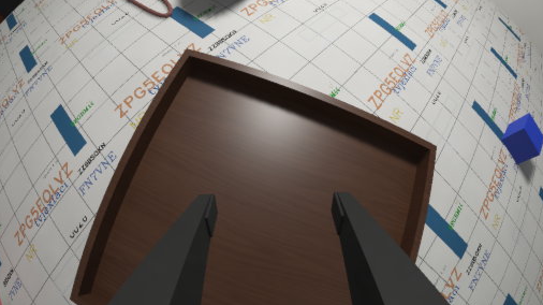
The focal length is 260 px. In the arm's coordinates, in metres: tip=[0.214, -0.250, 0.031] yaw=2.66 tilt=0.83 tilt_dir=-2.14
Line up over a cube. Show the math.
Cube: at (523, 139)
Spot straight below the gripper: (264, 220)
Error right in the picture ≈ 0.325 m
Error up in the picture ≈ 0.081 m
Picture right, in the arm's axes = (cos(yaw), sin(yaw)) = (cos(2.66), sin(2.66)) = (-0.886, 0.463)
Picture up, in the arm's axes = (-sin(yaw), cos(yaw)) = (-0.463, -0.886)
Move = error right × picture right + error up × picture up = 0.325 × (-0.886, 0.463) + 0.081 × (-0.463, -0.886) = (-0.325, 0.079) m
Target = tip + move = (0.214, -0.250) + (-0.325, 0.079) = (-0.111, -0.171) m
Length of the move = √((-0.325)² + 0.079²) = 0.334 m
Lined up before moving (within 0.02 m)? 0.334 ≥ 0.02, so no
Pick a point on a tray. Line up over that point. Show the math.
Tray: at (263, 218)
Spot straight below the gripper: (264, 220)
Error right in the picture ≈ -0.001 m
Error up in the picture ≈ 0.002 m
Picture right, in the arm's axes = (cos(yaw), sin(yaw)) = (cos(2.66), sin(2.66)) = (-0.886, 0.463)
Picture up, in the arm's axes = (-sin(yaw), cos(yaw)) = (-0.463, -0.886)
Move = error right × picture right + error up × picture up = -0.001 × (-0.886, 0.463) + 0.002 × (-0.463, -0.886) = (0.000, -0.002) m
Target = tip + move = (0.214, -0.250) + (0.000, -0.002) = (0.214, -0.252) m
Length of the move = √(0.000² + (-0.002)²) = 0.002 m
Lined up before moving (within 0.02 m)? 0.002 < 0.02, so yes
